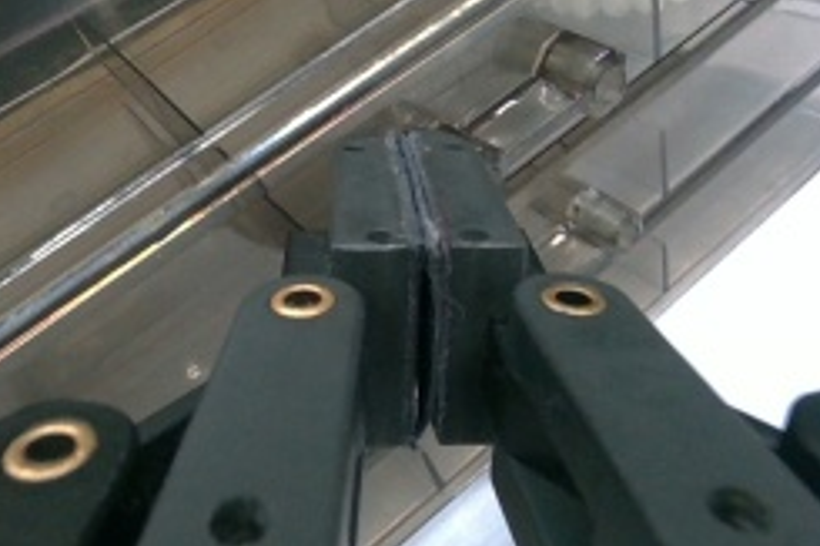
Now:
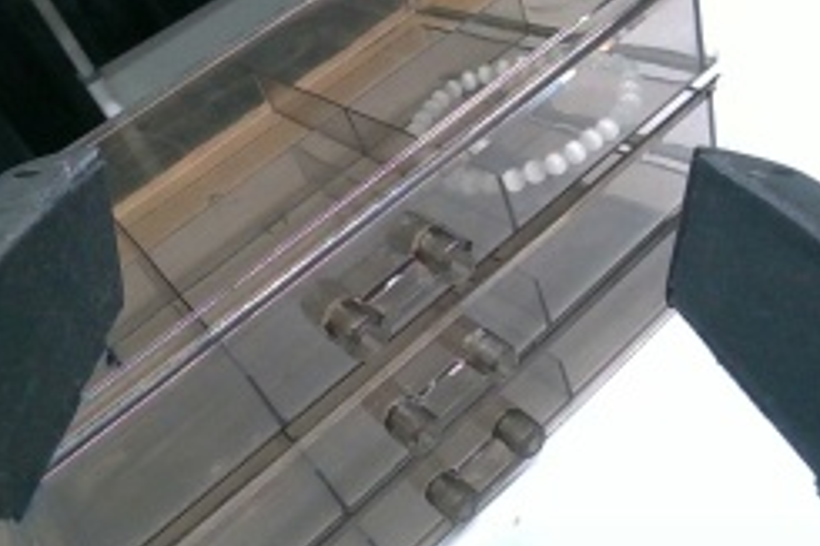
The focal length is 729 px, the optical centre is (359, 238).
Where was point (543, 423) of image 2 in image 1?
hidden
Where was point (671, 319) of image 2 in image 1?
[783, 206]
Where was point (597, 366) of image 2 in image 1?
[698, 257]
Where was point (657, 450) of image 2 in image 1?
[774, 359]
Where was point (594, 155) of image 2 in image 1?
out of view
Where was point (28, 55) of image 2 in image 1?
out of view
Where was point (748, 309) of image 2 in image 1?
on the gripper
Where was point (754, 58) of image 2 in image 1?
out of view
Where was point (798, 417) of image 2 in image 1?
on the gripper
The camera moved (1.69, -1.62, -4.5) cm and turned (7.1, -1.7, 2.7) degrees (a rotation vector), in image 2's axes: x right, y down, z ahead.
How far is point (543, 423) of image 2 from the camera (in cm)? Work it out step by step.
In image 1: hidden, so can't triangulate
Estimated depth: about 21.0 cm
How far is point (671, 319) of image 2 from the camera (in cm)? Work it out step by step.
In image 1: (783, 206)
Lens distortion: small
With the camera's turn undone = (783, 206) rotated by (-7.1, 1.7, -2.7) degrees = (813, 276)
Shift in x = 813 - 671 = 142 px
Pixels from centre = 813 - 359 = 454 px
Depth = (focal length * move right - pixels from centre * move ahead) / shift = (729 * 1.69 - 454 * (-4.5)) / 142 = (1232.01 - (-2043)) / 142 = 3275.01 / 142 = 23.1 cm
